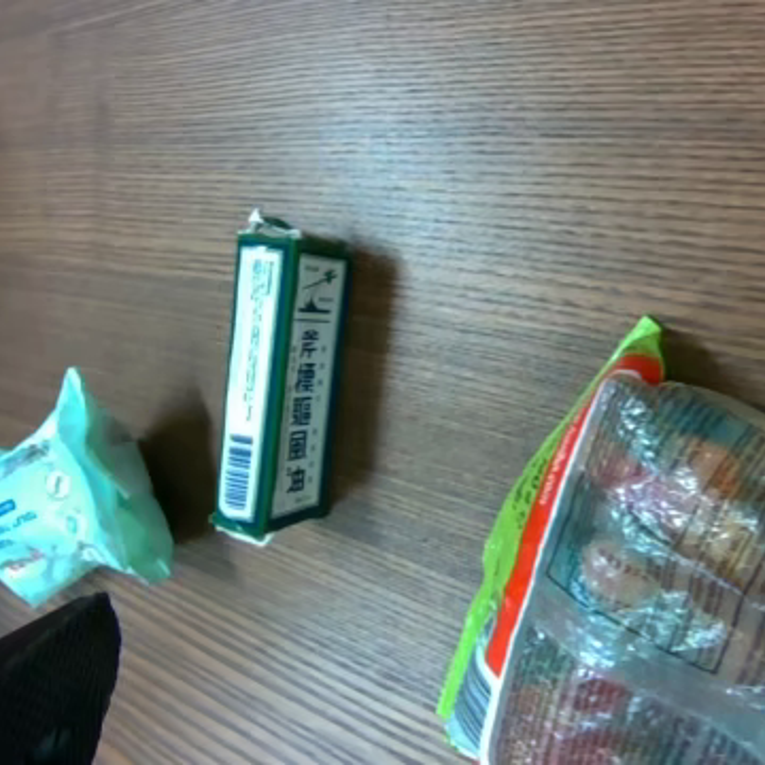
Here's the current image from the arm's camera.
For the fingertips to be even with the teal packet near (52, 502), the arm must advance 138 mm.
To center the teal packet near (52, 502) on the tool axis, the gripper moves 147 mm to the left and 74 mm down.
